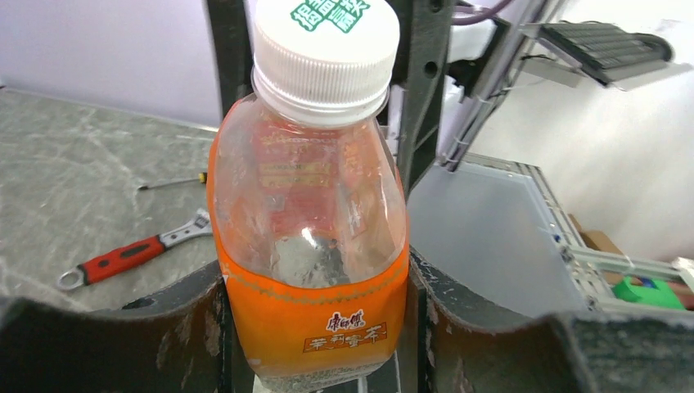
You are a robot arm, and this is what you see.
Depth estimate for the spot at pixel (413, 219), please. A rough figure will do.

Approx. 71 cm

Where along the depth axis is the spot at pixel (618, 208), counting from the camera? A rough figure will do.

Approx. 112 cm

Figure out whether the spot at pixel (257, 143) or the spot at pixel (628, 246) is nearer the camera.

The spot at pixel (257, 143)

